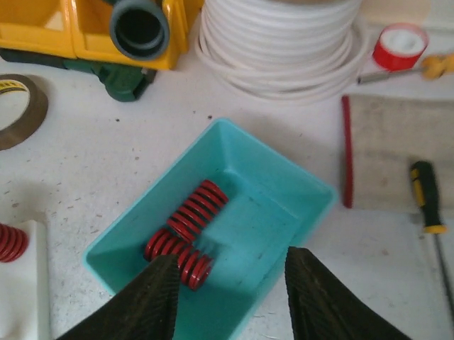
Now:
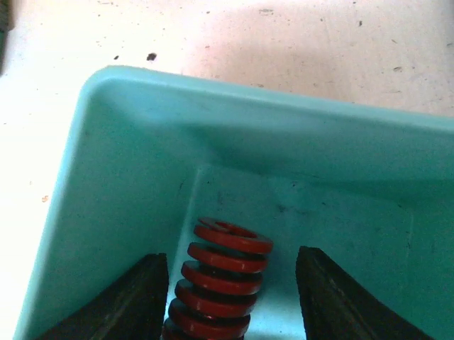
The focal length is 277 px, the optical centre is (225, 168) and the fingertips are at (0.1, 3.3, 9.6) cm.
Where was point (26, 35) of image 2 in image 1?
[157, 88]
